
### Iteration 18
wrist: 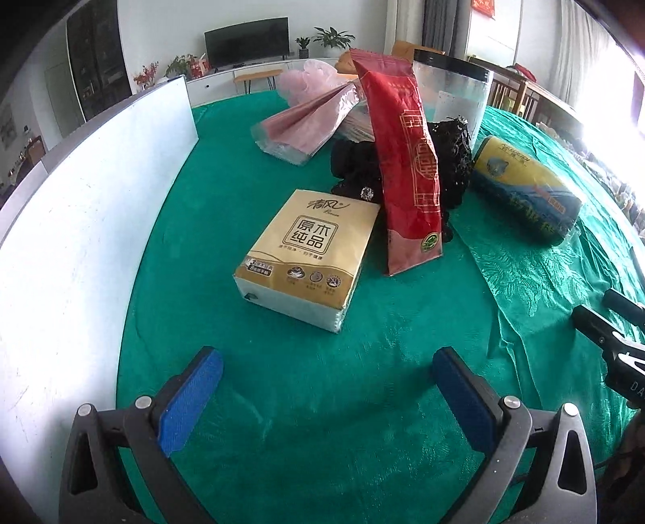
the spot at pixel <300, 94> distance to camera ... 26.1 cm
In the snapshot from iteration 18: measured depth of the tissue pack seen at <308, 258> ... 12.4 cm
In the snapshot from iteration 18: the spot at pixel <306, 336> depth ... 12.7 cm

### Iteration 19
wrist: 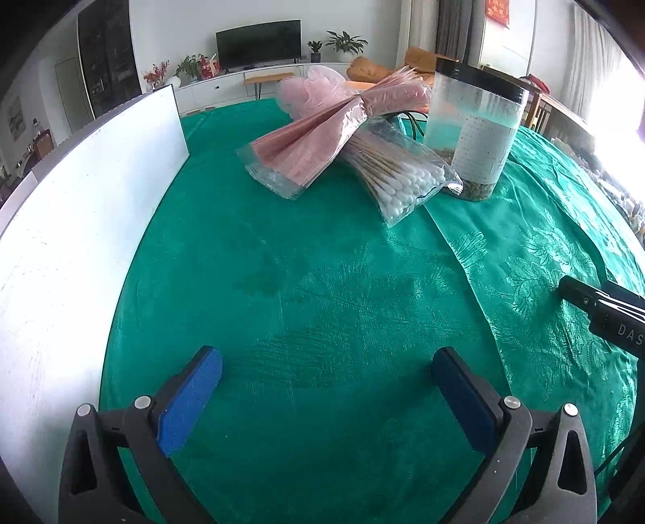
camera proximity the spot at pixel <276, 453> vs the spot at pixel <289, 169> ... the spot at pixel <276, 453>
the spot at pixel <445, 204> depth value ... 19.5 cm
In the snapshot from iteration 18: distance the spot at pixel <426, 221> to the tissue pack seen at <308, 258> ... 6.9 cm
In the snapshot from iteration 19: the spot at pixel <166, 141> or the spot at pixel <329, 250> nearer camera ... the spot at pixel <329, 250>
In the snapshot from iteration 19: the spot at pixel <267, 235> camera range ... 17.1 cm
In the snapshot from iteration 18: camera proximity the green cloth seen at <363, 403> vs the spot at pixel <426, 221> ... the green cloth seen at <363, 403>
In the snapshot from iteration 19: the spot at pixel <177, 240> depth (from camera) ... 17.0 cm
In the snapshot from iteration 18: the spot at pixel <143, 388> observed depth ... 10.4 cm
